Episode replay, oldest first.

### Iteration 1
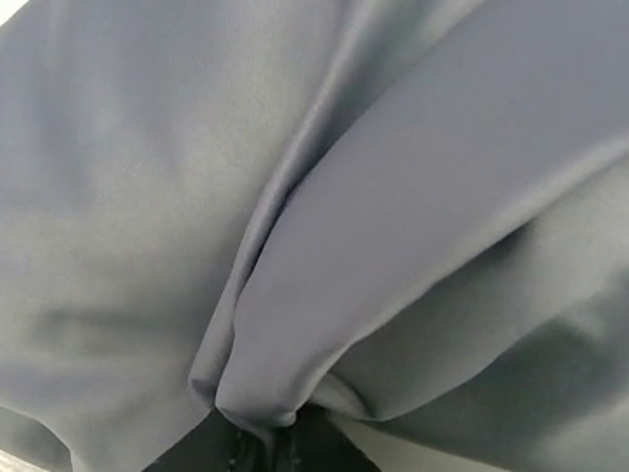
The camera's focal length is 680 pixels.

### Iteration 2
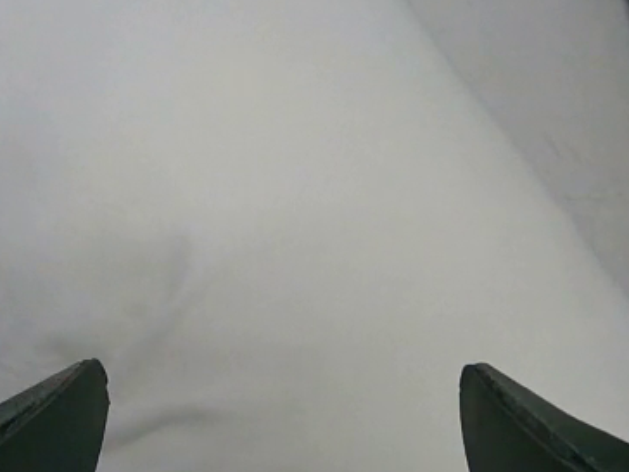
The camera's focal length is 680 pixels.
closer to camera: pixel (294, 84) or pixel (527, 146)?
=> Pixel (294, 84).
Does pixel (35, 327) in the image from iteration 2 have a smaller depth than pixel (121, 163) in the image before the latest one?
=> No.
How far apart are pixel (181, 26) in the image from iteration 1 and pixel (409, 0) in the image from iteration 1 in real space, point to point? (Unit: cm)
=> 4.9 centimeters.
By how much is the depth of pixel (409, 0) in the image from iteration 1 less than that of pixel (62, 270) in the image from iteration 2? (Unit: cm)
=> 11.9 centimeters.
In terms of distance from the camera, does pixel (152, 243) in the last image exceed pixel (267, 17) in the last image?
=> No.
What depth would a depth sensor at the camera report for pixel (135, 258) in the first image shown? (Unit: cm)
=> 15.4 centimeters.
